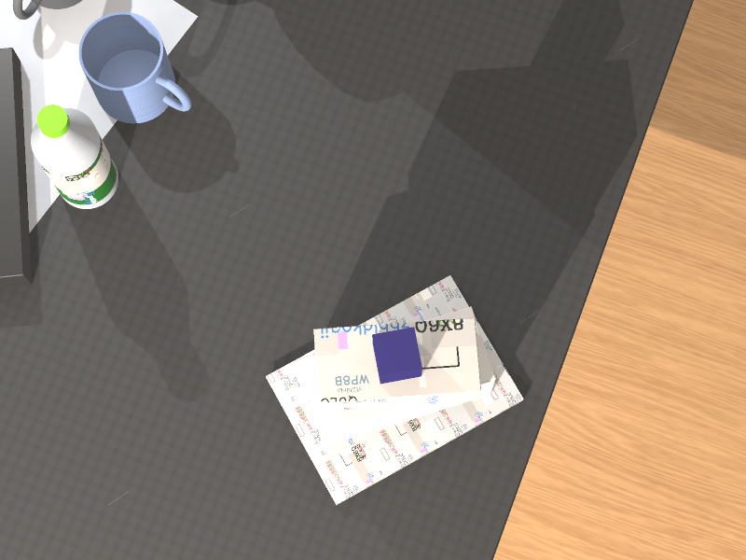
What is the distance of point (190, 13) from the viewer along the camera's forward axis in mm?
1764

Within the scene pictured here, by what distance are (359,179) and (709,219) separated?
35.90 inches

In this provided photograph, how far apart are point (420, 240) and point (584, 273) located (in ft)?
0.59

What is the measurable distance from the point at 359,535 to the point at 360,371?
0.676ft

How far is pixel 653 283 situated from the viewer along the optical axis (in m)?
2.42

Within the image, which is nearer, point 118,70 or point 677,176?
point 118,70

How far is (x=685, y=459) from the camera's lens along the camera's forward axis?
2355 millimetres

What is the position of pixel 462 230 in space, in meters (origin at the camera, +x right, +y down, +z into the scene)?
(0.096, -0.054, 1.697)

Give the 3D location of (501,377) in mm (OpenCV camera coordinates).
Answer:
(134, 102, 1645)

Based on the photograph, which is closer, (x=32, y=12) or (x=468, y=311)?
(x=468, y=311)

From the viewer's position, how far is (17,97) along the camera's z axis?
1.71 meters

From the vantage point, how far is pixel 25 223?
1686 mm

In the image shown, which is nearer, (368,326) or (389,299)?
(368,326)

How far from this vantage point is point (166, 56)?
1674 mm

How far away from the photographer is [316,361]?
4.952 ft

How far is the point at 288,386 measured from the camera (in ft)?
5.40

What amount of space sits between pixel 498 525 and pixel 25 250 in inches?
22.63

